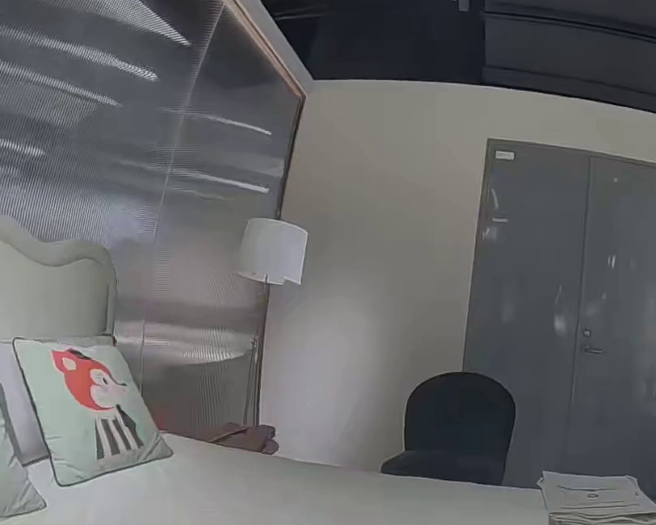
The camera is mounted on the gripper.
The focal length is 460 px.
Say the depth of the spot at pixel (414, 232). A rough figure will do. Looks like 296 centimeters.
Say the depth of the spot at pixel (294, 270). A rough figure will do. Looks like 246 centimeters.
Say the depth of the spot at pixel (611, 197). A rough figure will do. Looks like 260 centimeters.
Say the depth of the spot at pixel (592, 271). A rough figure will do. Looks like 256 centimeters.
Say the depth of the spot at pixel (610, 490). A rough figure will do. Looks like 94 centimeters.
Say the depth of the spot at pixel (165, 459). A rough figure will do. Looks like 126 centimeters.
